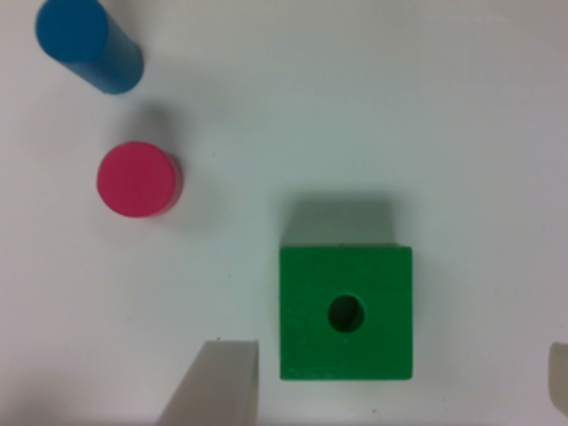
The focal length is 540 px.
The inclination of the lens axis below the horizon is 89 degrees.
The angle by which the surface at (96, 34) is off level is 4 degrees.
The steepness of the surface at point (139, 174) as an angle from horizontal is 1 degree.
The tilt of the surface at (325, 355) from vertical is 89 degrees.
